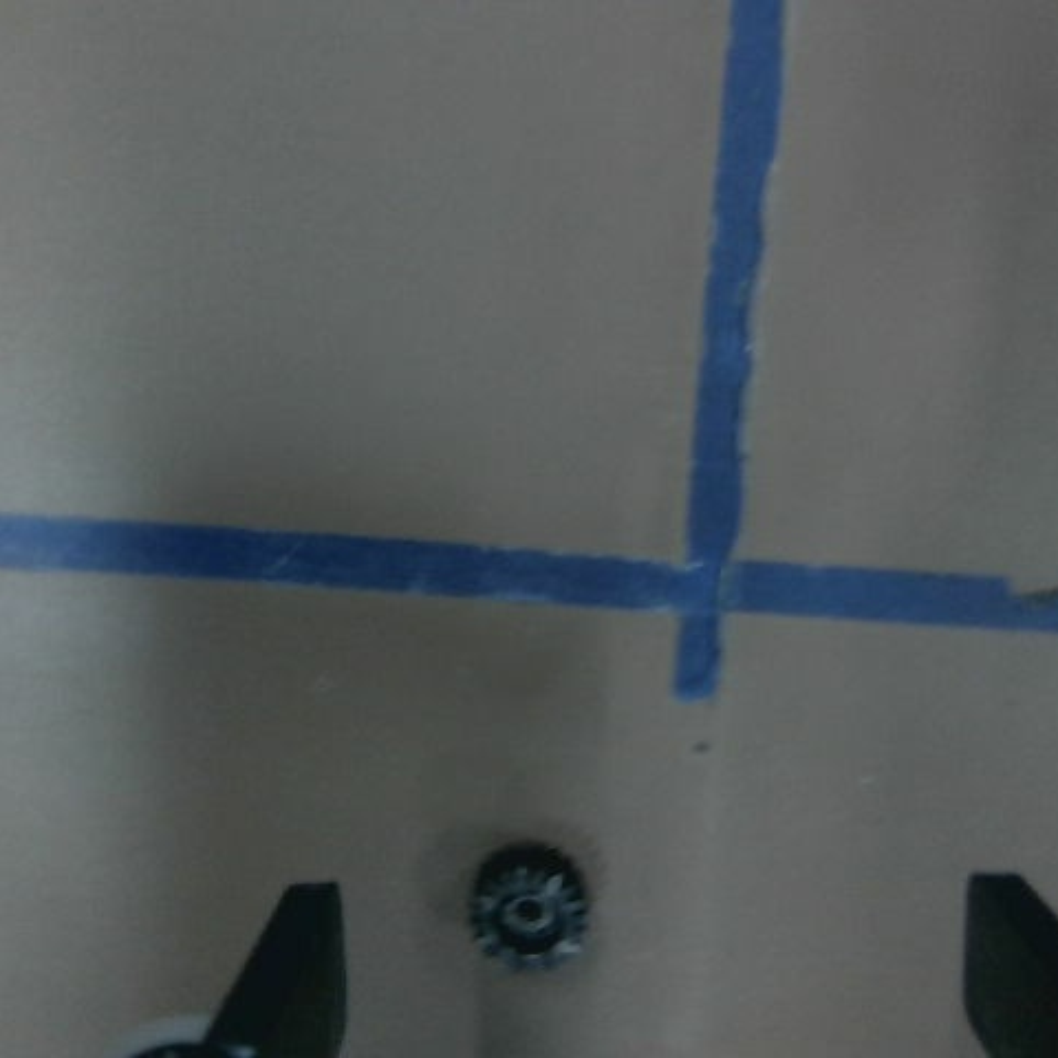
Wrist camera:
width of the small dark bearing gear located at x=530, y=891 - 2.2 cm.
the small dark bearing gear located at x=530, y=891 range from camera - 18.9 cm.
